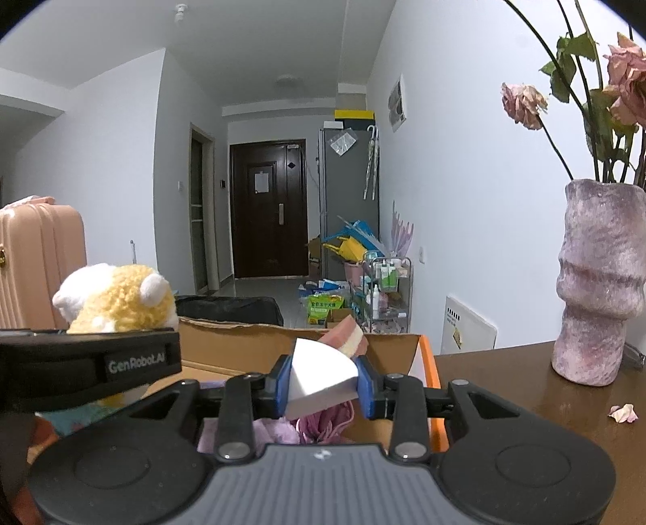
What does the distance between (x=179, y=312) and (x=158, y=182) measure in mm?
1823

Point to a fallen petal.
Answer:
(623, 412)

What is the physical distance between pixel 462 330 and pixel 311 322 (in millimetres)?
1549

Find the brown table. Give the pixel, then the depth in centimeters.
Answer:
(525, 387), 27.9 centimeters

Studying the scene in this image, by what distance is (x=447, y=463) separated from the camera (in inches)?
1.95

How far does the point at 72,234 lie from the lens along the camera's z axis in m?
0.303

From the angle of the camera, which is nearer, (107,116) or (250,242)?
(107,116)

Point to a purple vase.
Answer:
(598, 282)

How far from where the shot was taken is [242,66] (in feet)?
8.538

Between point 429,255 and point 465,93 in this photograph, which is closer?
point 465,93

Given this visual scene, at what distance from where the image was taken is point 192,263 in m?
3.181

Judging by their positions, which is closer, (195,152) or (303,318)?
(303,318)

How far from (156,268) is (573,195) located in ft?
9.053

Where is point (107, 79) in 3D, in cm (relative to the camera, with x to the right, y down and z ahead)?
(-218.4, -213.8, 184.0)

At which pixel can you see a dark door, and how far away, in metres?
(268,209), 4.432 metres

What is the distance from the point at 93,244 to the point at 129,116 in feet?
4.147

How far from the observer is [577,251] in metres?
0.251

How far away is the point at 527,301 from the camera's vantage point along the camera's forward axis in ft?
2.270

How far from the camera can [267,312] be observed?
3.387 feet

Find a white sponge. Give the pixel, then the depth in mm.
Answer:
(318, 374), 133 mm

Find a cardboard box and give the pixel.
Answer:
(250, 342)

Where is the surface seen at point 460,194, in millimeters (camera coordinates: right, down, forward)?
(551, -392, 1087)

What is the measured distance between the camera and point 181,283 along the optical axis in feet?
9.502
